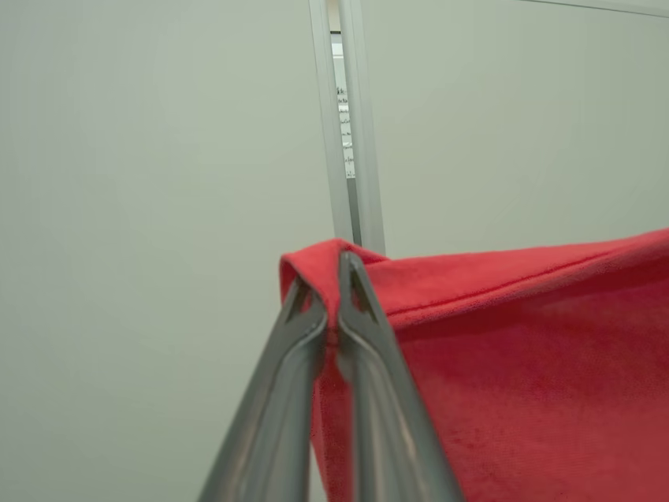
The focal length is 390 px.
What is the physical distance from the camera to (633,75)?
0.761 metres

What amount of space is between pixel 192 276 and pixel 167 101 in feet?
0.856

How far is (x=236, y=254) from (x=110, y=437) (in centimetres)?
31.4

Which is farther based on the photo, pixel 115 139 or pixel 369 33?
pixel 369 33

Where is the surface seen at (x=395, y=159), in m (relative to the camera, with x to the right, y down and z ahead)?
(0.099, -0.150, 0.629)

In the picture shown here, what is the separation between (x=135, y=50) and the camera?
536 millimetres

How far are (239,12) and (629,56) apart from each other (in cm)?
75.9

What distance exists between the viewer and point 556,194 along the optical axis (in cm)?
71.6

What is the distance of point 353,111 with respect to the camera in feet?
2.000

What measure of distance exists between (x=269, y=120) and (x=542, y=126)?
49.4 centimetres

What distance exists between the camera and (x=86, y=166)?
1.704 feet

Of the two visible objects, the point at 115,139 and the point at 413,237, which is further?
the point at 413,237

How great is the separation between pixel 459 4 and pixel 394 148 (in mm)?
290

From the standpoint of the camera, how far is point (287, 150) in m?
0.595

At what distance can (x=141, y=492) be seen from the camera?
0.538 meters

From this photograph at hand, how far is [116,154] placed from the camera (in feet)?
1.739

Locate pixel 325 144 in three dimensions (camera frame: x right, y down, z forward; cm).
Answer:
(-1.5, -17.0, 61.0)

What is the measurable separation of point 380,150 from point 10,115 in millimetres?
535

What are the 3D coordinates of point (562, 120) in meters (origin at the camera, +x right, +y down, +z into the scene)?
(0.422, -0.241, 0.715)

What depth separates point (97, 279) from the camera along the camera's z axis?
524 millimetres

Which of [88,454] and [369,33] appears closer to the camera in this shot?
[88,454]
